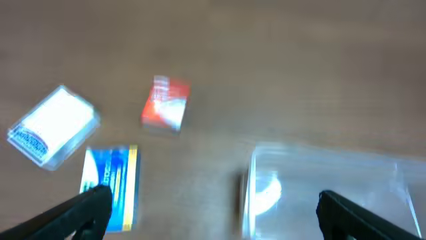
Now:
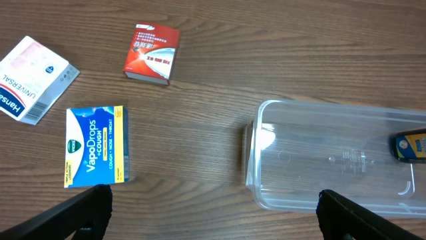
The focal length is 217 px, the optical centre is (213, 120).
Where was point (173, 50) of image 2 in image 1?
[184, 101]
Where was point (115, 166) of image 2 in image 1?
[125, 209]
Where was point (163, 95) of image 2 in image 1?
[174, 140]
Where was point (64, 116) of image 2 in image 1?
[82, 160]
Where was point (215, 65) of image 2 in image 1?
[222, 115]
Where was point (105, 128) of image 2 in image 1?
[119, 169]
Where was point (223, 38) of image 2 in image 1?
[229, 92]
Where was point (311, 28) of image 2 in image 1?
[306, 84]
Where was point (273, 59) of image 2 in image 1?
[274, 110]
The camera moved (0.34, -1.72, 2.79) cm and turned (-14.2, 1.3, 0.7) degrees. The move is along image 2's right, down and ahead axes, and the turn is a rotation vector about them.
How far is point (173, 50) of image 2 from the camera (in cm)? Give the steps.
In image 1: (184, 101)
Lens distortion: small
With the camera's turn undone = (184, 101) rotated by (14.2, -1.3, -0.7) degrees = (177, 45)
Parallax in y = 45 - 50 = -5 px, too small to triangulate
Estimated depth ≈ 34.1 cm
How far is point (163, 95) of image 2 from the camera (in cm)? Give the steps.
In image 1: (174, 140)
Lens distortion: small
With the camera's turn undone = (174, 140) rotated by (14.2, -1.3, -0.7) degrees = (168, 86)
Parallax in y = 86 - 95 = -9 px, too small to triangulate
Estimated depth ≈ 35.8 cm
